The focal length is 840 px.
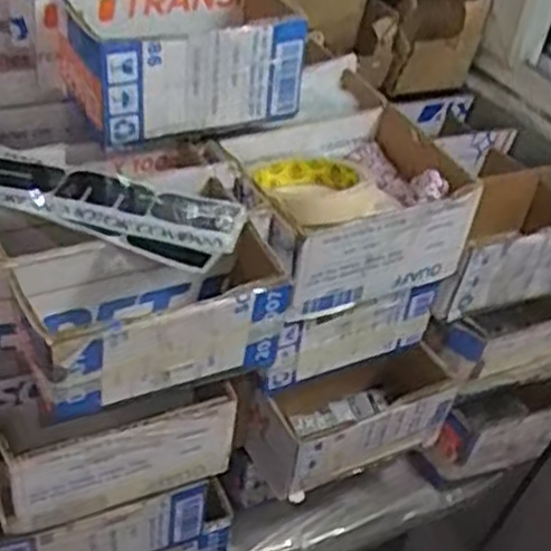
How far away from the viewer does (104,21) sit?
61.7 centimetres

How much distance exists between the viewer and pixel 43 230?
539 mm

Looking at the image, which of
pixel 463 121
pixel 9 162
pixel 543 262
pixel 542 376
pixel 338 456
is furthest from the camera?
pixel 463 121

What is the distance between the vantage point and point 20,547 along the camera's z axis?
0.542 m

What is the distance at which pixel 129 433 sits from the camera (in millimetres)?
508

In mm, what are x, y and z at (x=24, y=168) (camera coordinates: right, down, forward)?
(-170, -72, 566)

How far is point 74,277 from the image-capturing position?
1.678 ft

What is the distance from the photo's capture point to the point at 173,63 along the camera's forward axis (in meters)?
0.561

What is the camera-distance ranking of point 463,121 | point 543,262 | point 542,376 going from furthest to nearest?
point 463,121
point 542,376
point 543,262

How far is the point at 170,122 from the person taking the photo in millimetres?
592

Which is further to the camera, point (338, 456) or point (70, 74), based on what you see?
point (338, 456)

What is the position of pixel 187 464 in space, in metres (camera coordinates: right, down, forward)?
(-0.059, 0.127, 0.555)

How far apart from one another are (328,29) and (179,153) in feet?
0.843

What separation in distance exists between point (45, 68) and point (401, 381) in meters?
0.416

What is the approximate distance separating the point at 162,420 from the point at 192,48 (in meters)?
0.244

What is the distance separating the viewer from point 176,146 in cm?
62.1

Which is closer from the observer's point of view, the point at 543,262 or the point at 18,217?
the point at 18,217

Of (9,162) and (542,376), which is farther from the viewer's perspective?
(542,376)

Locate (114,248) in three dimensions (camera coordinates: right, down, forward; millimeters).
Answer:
(-97, -16, 505)

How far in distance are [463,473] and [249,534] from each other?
0.698ft

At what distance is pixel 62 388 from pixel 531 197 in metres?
0.527

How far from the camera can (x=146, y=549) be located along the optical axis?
60.9 centimetres

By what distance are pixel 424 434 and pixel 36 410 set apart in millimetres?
341
